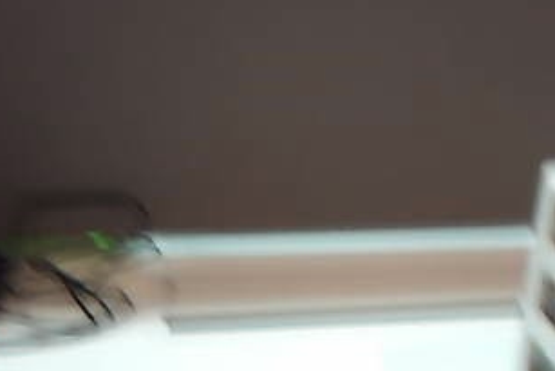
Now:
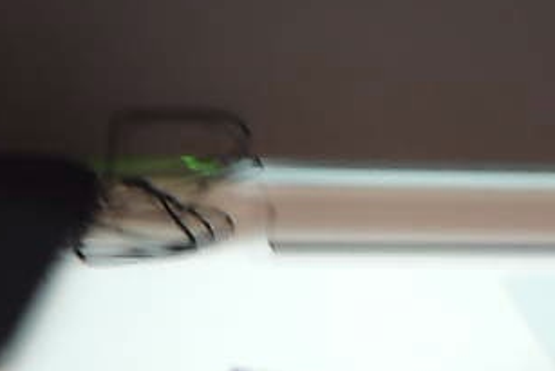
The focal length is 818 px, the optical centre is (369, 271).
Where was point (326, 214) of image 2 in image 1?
[222, 286]
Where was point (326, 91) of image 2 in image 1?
[219, 170]
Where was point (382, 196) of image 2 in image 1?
[277, 263]
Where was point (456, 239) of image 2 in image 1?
[341, 306]
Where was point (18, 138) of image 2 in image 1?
out of view
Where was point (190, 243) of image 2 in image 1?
[90, 324]
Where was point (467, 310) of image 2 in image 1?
out of view
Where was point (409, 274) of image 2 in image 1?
[293, 345]
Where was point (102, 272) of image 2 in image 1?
[3, 360]
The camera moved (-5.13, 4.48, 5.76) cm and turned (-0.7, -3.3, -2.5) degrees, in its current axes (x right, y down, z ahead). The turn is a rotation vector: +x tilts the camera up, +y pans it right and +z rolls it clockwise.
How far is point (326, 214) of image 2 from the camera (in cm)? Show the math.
Match in image 1: (222, 286)
Lens distortion: small
Without the rotation = (222, 286) rotated by (0.7, 3.3, 2.5) degrees = (270, 271)
Disparity in y = 271 - 214 = 57 px
Pixels from centre = 271 - 271 = 0 px
Depth = (focal length * move down - pixels from centre * move ahead) / disparity = (818 * 4.48 - 0 * 5.76) / 57 = (3664.64 - 0) / 57 = 3664.64 / 57 = 64.3 cm
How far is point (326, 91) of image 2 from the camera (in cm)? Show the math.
Match in image 1: (219, 170)
Lens distortion: small
Without the rotation = (219, 170) rotated by (0.7, 3.3, 2.5) degrees = (272, 155)
Disparity in y = 155 - 91 = 64 px
Pixels from centre = 155 - 271 = -116 px
Depth = (focal length * move down - pixels from centre * move ahead) / disparity = (818 * 4.48 - (-116) * 5.76) / 64 = (3664.64 - (-668.16)) / 64 = 4332.8 / 64 = 67.7 cm
